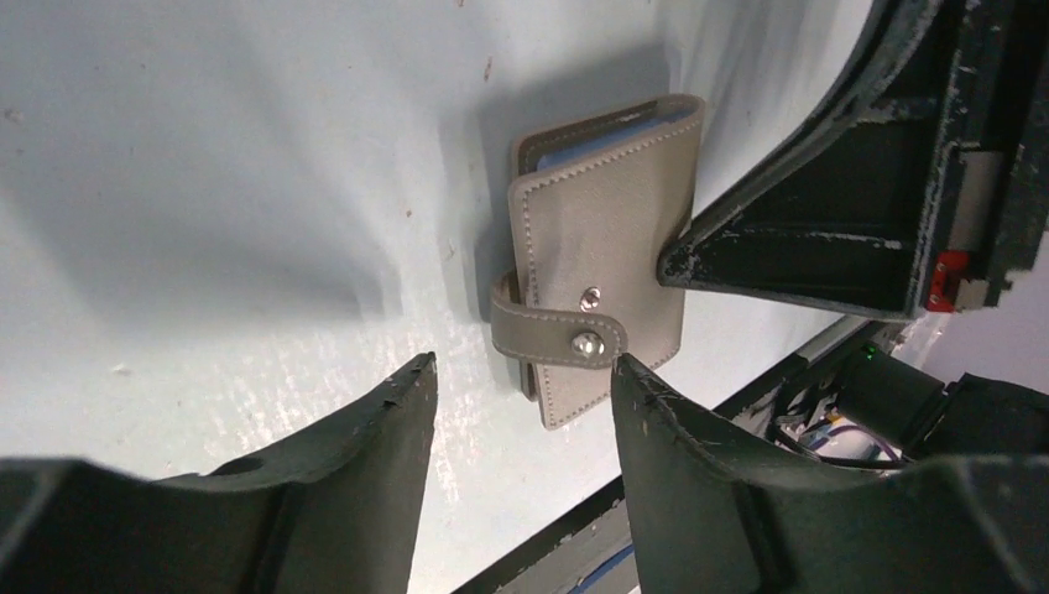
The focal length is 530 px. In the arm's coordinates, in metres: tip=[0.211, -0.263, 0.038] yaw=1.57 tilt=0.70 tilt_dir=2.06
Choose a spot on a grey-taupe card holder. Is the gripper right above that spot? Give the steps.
Grey-taupe card holder: at (603, 186)
Spot straight below the gripper: (464, 315)
Error right in the picture ≈ 0.044 m
Error up in the picture ≈ 0.037 m
Picture right, in the arm's axes = (cos(yaw), sin(yaw)) = (cos(1.57), sin(1.57)) = (0.001, 1.000)
Picture up, in the arm's axes = (-sin(yaw), cos(yaw)) = (-1.000, 0.001)
Move = error right * picture right + error up * picture up = 0.044 * (0.001, 1.000) + 0.037 * (-1.000, 0.001) = (-0.037, 0.044) m
New position = tip + move = (0.211, -0.263) + (-0.037, 0.044) = (0.174, -0.219) m
Distance to move = sqrt((-0.037)^2 + 0.044^2) = 0.057 m
Lined up (within 0.02 m)? 0.057 >= 0.02, so no
